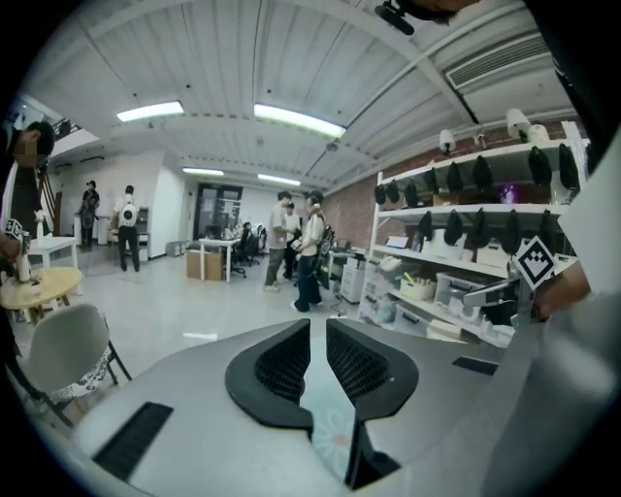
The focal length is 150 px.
In this image, which is closer: pixel [449, 222] or pixel [223, 244]?
Answer:
Pixel [449, 222].
how far is it pixel [381, 248] to pixel [201, 146]
Answer:
14.0 feet.
Give the range difference of pixel [256, 284] relative to pixel [381, 248].
Answer:
3.2 feet.
Find the distance between pixel [439, 301] and pixel [256, 284].
Answer:
8.8 feet.
Say how far pixel [449, 222] is from pixel [336, 198].
Answer:
12.1 feet.
Depth to pixel [439, 301], please.
Answer:
3.0 feet.
Estimate how far from the lens pixel [336, 198] is.
Answer:
14.1 feet.
